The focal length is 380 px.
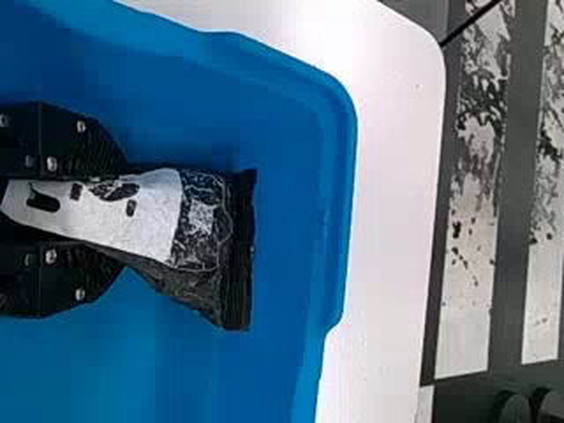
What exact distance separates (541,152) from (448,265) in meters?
1.00

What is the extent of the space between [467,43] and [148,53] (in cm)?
194.2

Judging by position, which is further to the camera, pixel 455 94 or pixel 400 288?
pixel 455 94

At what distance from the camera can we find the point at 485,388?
1.88 metres

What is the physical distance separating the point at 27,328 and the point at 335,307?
0.15m

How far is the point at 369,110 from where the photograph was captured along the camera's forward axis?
303 millimetres

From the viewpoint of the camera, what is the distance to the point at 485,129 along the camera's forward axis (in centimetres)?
183.4

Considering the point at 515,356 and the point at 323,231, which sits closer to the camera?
the point at 323,231

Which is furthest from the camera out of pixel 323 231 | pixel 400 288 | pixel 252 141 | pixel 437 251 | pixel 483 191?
pixel 483 191

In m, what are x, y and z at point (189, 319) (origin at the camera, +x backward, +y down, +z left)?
(-0.223, 0.065, 0.055)

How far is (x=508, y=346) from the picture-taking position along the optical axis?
1.99 m

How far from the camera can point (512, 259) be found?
199.4 centimetres

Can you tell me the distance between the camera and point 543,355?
221.7cm

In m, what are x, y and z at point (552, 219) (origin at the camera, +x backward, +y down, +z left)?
(-2.247, 0.044, -1.493)

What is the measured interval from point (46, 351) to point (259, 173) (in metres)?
0.15

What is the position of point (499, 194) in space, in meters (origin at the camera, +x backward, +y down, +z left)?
(-1.917, -0.080, -1.035)

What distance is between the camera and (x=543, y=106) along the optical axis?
7.121 feet

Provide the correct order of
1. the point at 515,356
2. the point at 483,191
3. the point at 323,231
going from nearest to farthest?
the point at 323,231, the point at 483,191, the point at 515,356

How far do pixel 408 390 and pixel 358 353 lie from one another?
0.238 ft

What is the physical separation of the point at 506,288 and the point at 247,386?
2.10 m

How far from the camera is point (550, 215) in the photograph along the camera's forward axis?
2.24 metres

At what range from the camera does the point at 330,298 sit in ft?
0.61

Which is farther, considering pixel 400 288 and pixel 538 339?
pixel 538 339
